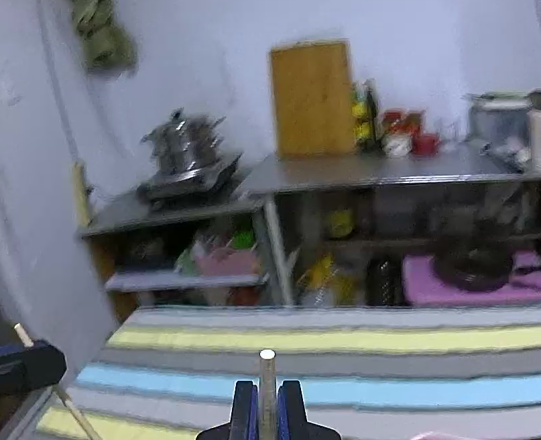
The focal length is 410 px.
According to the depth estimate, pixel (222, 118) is 1.62 metres from the camera.
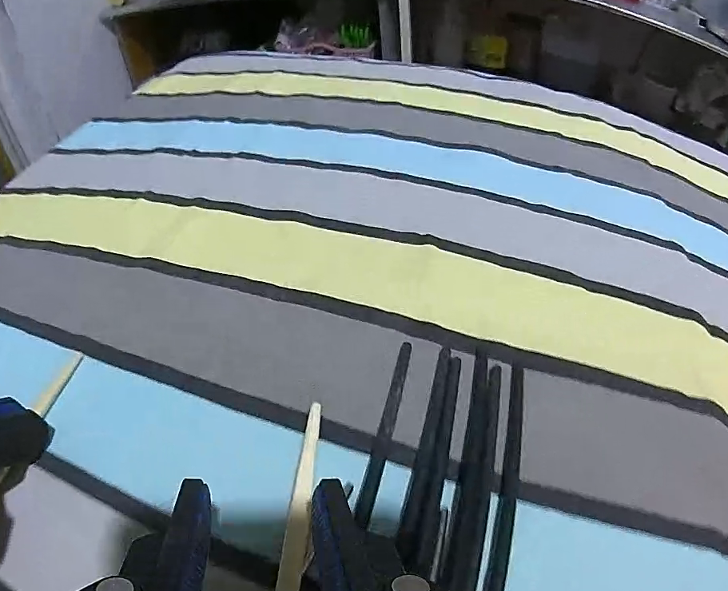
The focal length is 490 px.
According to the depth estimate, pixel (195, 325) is 0.19 metres from the camera.
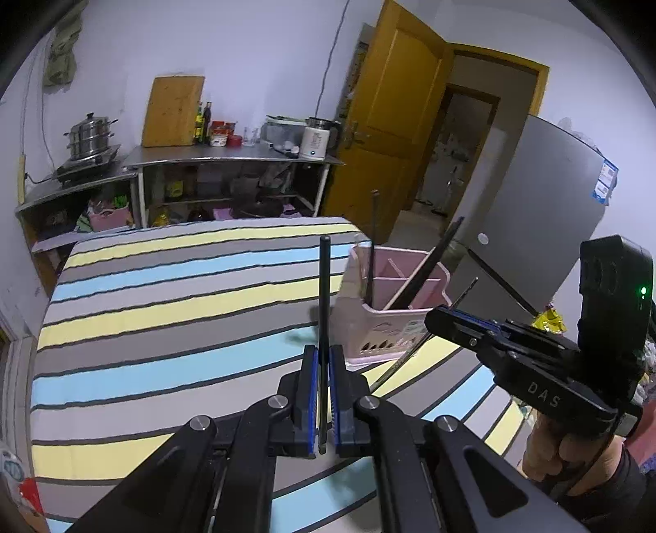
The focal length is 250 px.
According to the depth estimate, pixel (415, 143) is 1.65 metres from the camera.
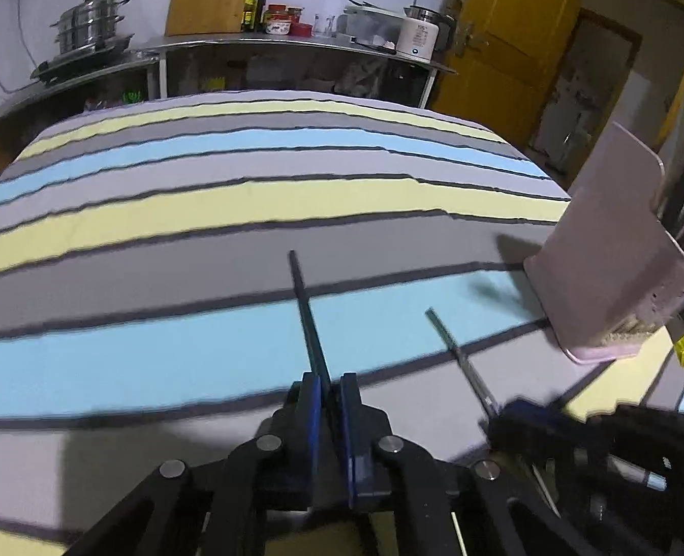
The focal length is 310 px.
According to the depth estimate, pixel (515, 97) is 1.34 metres from the camera.
